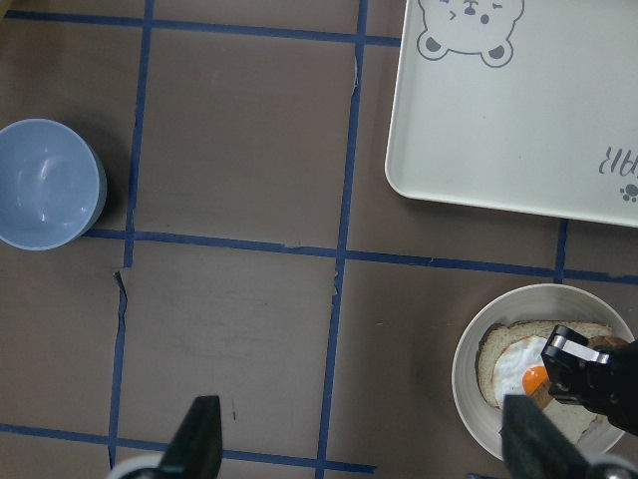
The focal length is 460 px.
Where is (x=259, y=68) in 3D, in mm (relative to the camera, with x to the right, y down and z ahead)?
(-69, -193, 515)

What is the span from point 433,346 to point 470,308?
59 mm

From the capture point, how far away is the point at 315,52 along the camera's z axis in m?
0.513

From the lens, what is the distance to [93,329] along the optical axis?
527 mm

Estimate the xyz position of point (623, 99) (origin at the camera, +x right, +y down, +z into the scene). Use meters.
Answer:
(0.329, -0.155, 0.502)

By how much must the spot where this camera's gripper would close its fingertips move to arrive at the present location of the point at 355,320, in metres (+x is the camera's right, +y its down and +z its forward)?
(0.025, 0.031, 0.357)

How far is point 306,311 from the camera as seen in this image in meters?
0.519

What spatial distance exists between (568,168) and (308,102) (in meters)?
0.294

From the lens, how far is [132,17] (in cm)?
51.9

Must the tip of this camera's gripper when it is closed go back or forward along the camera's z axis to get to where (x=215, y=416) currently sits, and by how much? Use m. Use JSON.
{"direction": "back", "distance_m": 0.020}

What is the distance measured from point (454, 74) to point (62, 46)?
44.1 cm

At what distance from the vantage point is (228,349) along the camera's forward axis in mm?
522

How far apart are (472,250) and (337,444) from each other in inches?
10.39

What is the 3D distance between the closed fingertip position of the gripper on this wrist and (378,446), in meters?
0.401

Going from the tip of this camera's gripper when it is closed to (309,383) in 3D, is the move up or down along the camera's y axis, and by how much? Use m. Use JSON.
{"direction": "down", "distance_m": 0.102}

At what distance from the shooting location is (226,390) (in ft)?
1.717

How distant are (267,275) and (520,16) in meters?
0.398

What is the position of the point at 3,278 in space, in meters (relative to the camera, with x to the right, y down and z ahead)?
(-0.366, 0.043, 0.529)

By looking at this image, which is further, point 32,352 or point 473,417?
point 32,352

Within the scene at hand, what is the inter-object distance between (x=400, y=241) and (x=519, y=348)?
16.8 centimetres

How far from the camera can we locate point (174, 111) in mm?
520

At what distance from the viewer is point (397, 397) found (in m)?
0.517

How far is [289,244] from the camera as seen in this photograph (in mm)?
518
